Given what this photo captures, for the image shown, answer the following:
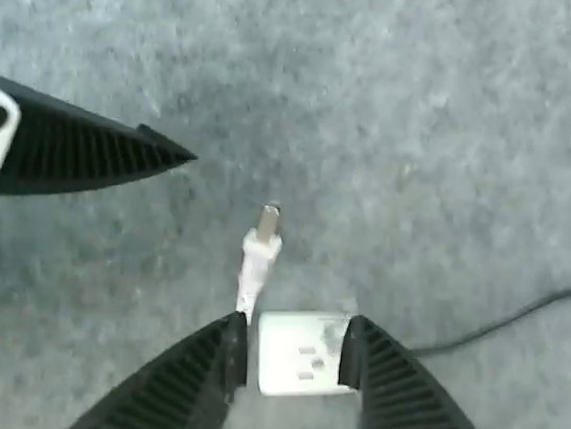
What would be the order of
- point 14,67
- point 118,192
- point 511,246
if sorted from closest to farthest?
point 14,67 < point 118,192 < point 511,246

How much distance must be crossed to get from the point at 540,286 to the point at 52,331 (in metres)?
0.216

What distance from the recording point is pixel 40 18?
0.509 feet

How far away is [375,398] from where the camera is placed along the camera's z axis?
92 millimetres

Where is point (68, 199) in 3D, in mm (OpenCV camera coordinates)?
(-84, -6, 183)

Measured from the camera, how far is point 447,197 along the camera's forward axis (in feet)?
0.629

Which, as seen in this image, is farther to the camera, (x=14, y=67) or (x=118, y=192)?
(x=118, y=192)

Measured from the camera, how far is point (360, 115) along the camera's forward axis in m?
0.176

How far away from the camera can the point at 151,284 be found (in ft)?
0.658

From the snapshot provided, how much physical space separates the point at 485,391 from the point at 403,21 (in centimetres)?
18.0

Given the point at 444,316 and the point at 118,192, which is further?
the point at 444,316

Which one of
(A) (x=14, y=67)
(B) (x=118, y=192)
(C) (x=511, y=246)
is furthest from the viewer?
(C) (x=511, y=246)

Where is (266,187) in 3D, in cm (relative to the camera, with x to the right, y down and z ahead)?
(-0.8, -1.1, 18.6)

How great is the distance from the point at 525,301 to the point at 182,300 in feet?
0.502

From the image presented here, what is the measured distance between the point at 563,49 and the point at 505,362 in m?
0.143

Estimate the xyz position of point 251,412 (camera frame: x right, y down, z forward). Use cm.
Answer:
(-1.7, 9.8, 23.5)

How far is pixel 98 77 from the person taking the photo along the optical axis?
0.539ft

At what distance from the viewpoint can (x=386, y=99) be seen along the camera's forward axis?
0.570 feet

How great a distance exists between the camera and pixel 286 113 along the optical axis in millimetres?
174

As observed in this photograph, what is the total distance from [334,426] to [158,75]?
186 mm

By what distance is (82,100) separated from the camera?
16.7cm

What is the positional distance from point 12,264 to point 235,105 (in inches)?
4.49

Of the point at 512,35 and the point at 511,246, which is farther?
the point at 511,246
